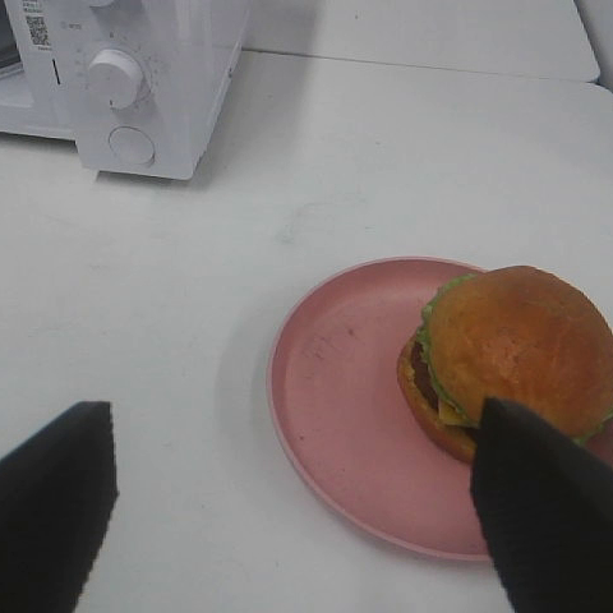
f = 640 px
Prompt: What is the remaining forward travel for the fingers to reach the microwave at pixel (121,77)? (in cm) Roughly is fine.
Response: 36 cm.

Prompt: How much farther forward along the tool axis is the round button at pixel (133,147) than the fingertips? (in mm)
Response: 411 mm.

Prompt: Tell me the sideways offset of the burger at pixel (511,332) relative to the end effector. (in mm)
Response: 116 mm right.

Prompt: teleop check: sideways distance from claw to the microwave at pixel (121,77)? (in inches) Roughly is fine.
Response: 4 in left.

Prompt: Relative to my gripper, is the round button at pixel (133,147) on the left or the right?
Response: Left.

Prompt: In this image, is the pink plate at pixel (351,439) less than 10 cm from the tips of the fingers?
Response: No.

